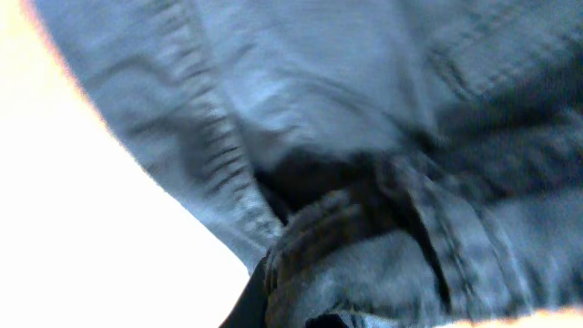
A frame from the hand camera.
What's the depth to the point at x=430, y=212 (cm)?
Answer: 10.6 centimeters
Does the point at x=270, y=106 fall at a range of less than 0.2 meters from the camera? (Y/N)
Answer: Y
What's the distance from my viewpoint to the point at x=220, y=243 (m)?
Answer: 0.129 meters
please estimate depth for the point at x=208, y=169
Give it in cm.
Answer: 12.6 centimeters
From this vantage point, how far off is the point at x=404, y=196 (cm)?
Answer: 10.8 centimeters
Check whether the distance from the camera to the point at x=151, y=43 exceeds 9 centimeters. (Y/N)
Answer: Y
